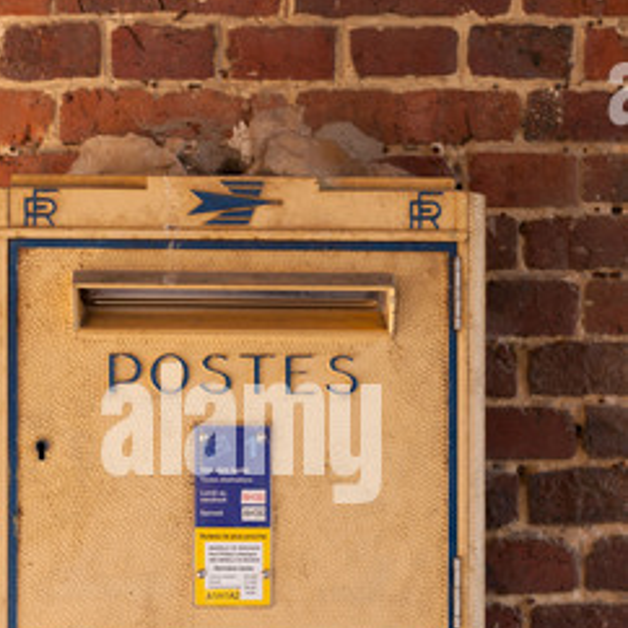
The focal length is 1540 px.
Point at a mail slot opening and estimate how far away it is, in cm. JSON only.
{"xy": [234, 302], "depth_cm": 144.9}
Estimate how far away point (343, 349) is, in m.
1.44
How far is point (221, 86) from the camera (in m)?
1.64
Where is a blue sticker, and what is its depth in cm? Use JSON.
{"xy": [232, 476], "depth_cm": 144.4}
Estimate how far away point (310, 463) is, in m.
1.45
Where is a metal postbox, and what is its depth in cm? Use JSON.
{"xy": [232, 489], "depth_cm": 144.6}
